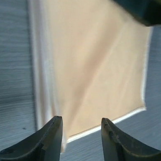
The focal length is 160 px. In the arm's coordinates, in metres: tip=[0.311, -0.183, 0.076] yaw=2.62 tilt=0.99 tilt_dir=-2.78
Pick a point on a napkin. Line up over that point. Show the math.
Napkin: at (92, 61)
Spot straight below the gripper: (47, 109)
Error right in the picture ≈ 0.071 m
Error up in the picture ≈ 0.056 m
Picture right, in the arm's axes = (cos(yaw), sin(yaw)) = (cos(2.62), sin(2.62)) = (-0.867, 0.498)
Picture up, in the arm's axes = (-sin(yaw), cos(yaw)) = (-0.498, -0.867)
Move = error right × picture right + error up × picture up = 0.071 × (-0.867, 0.498) + 0.056 × (-0.498, -0.867) = (-0.089, -0.013) m
Target = tip + move = (0.311, -0.183) + (-0.089, -0.013) = (0.222, -0.196) m
Length of the move = √((-0.089)² + (-0.013)²) = 0.090 m
Already lined up (within 0.02 m)? 0.090 ≥ 0.02, so no
